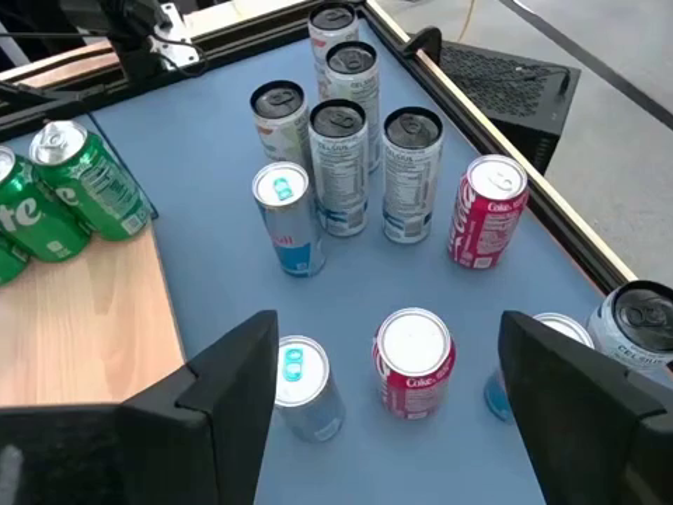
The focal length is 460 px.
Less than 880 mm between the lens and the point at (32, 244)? yes
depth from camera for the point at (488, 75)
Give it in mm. 1075 mm
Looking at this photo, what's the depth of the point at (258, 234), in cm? 55.8 cm
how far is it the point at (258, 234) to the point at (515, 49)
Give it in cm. 194.0 cm
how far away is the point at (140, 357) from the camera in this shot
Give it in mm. 435 mm
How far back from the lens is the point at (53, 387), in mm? 424 mm
